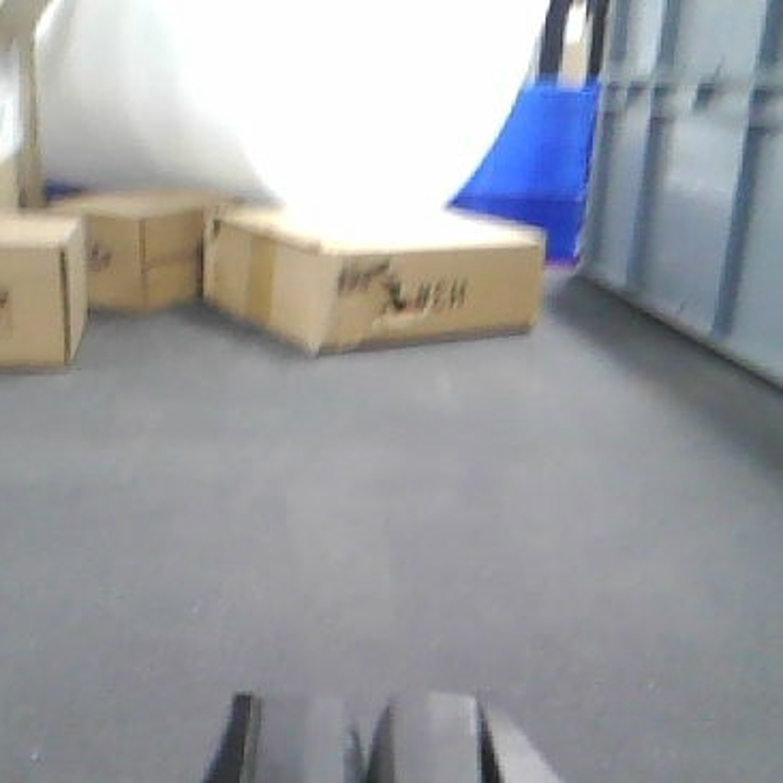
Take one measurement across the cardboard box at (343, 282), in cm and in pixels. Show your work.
Actual span ≈ 33.2 cm
Endpoints: (205, 279), (539, 287)
Apparent span = √((539 - 205)² + (287 - 279)²) = 334 px
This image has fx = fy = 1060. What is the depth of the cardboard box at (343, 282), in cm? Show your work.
Depth = focal length × actual span / apparent span = 1060 × 33.2 / 334 = 105.4 cm
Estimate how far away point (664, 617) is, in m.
0.498
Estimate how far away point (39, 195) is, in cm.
117.8
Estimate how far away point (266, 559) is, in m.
0.538
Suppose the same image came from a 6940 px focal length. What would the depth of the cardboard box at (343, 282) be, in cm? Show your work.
Depth = focal length × actual span / apparent span = 6940 × 33.2 / 334 = 689.8 cm
